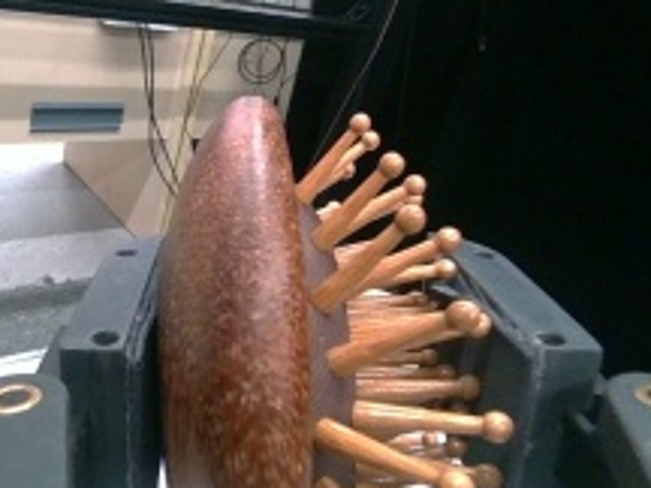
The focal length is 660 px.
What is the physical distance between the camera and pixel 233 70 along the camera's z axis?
5.081 ft

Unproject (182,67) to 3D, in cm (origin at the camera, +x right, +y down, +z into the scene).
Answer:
(-32.6, -39.8, 144.9)

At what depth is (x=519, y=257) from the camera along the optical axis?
138.8 centimetres

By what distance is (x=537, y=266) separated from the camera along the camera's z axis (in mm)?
1360

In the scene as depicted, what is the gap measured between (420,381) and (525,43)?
134.3cm

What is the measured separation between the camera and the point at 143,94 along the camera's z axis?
1.427 meters

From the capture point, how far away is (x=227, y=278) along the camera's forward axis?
74 mm

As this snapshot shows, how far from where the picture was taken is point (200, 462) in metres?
0.069

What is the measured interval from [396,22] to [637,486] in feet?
4.345

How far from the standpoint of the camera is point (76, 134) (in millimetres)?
1378

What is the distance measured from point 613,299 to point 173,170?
3.261 ft

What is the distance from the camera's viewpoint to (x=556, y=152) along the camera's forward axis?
4.287 ft

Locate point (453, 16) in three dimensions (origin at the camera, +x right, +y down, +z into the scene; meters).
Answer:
(0.250, -0.457, 1.364)

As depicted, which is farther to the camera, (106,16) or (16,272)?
(16,272)

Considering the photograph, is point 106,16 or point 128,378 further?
point 106,16

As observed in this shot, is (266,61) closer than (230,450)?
No

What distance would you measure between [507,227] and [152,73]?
823mm

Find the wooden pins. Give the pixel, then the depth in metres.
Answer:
(393, 341), 0.091 metres
